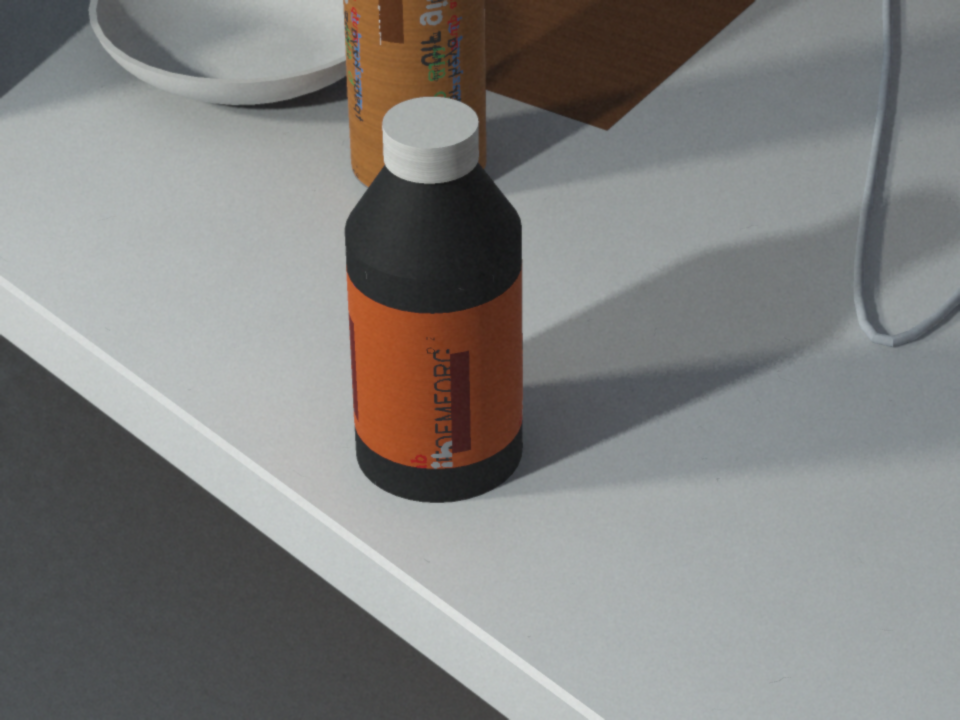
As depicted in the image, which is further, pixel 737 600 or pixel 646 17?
pixel 646 17

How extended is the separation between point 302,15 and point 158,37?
6.3 centimetres

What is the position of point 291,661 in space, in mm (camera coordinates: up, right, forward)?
(-213, -133, 1912)

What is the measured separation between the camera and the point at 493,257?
853mm

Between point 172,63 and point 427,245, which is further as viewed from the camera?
point 172,63

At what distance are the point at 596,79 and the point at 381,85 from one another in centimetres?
13.5

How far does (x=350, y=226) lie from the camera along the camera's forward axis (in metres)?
0.865

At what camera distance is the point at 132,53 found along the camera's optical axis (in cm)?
111.4

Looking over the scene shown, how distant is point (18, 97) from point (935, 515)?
43.3cm

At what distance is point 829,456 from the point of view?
3.017 ft

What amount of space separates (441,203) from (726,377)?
0.520ft

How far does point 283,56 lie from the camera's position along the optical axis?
112.4 cm

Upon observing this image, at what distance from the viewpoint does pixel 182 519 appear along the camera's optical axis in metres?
2.036

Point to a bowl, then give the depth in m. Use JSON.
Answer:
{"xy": [226, 46], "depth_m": 1.131}

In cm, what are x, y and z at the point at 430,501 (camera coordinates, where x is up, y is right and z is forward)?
(-4.7, -1.7, 90.2)

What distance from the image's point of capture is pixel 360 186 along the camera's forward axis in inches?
41.51

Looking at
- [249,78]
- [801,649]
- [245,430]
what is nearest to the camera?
[801,649]

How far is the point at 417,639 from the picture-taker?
884mm
